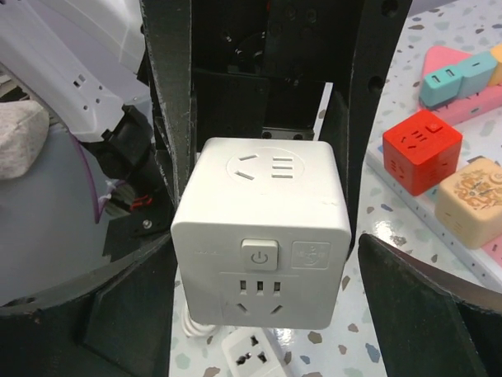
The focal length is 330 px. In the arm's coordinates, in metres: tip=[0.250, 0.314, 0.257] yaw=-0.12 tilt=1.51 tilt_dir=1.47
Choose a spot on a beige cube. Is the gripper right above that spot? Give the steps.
Beige cube: pixel (482, 197)
Where the gripper would land: (267, 241)
Error right in the image ≈ 0.153 m
Error up in the image ≈ 0.099 m
Image right, in the arm's axes = (cos(yaw), sin(yaw)) = (cos(-0.12), sin(-0.12)) = (0.993, -0.120)
Image up, in the arm's axes = (-sin(yaw), cos(yaw)) = (0.120, 0.993)
Move = error right × image right + error up × image up = 0.153 × (0.993, -0.120) + 0.099 × (0.120, 0.993) = (0.164, 0.080) m
Target = tip + move = (0.250, 0.314) + (0.164, 0.080) = (0.414, 0.394) m
Length of the move = √(0.164² + 0.080²) = 0.182 m
Lined up (within 0.02 m)? 0.182 ≥ 0.02, so no
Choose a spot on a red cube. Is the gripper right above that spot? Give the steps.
Red cube: pixel (419, 148)
Where the gripper would land: (267, 241)
Error right in the image ≈ 0.118 m
Error up in the image ≈ 0.168 m
Image right, in the arm's axes = (cos(yaw), sin(yaw)) = (cos(-0.12), sin(-0.12)) = (0.993, -0.120)
Image up, in the arm's axes = (-sin(yaw), cos(yaw)) = (0.120, 0.993)
Move = error right × image right + error up × image up = 0.118 × (0.993, -0.120) + 0.168 × (0.120, 0.993) = (0.137, 0.153) m
Target = tip + move = (0.250, 0.314) + (0.137, 0.153) = (0.387, 0.467) m
Length of the move = √(0.137² + 0.153²) = 0.205 m
Lined up (within 0.02 m)? 0.205 ≥ 0.02, so no
